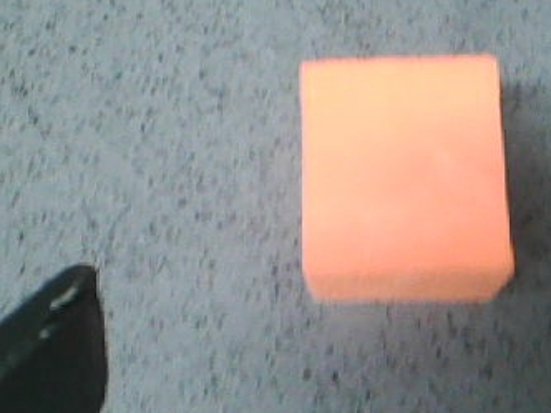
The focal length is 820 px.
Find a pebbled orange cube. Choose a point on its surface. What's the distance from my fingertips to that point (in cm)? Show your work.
Where the fingertips would meet: pixel (359, 321), depth ≈ 11.7 cm
Pebbled orange cube: pixel (404, 153), depth ≈ 23.2 cm
Forward = object depth − fingertip depth = 23.2 − 11.7 = 11.5 cm
Right of the fingertips ≈ 1.6 cm
Down from the fingertips ≈ -1.6 cm
Total distance = √(forward² + right² + down²) = √(11.5² + 1.6² + (-1.6)²) = 11.7 cm
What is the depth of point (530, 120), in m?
0.300
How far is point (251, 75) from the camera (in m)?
0.310
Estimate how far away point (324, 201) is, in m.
0.228
